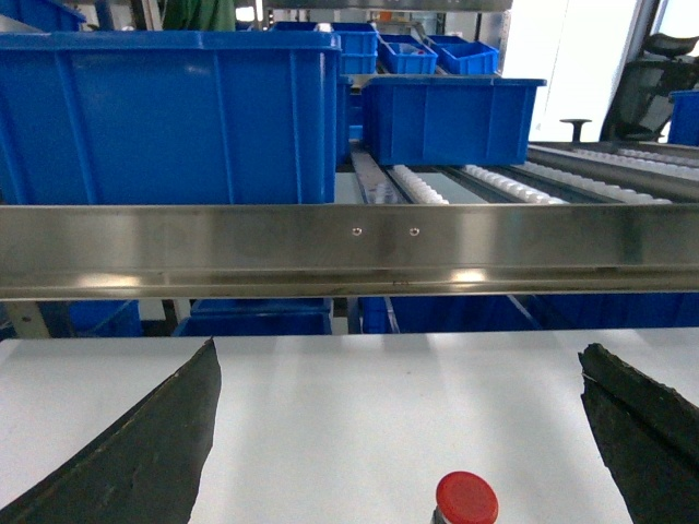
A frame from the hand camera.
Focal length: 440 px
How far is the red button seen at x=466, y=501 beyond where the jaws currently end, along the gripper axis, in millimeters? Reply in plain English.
The axial distance from the jaws to the red button seen at x=466, y=501 is 79 mm.
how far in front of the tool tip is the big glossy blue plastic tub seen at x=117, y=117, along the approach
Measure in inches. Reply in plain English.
Only counting the approach direction, the big glossy blue plastic tub seen at x=117, y=117 is forward of the fingertip plane by 13.2 in.
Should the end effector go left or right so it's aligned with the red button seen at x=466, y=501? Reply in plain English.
To reach the red button seen at x=466, y=501, the hand has to go right.
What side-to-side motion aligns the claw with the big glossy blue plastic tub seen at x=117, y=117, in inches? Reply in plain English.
The left-right offset of the big glossy blue plastic tub seen at x=117, y=117 with respect to the end effector is 8.8 in to the left.
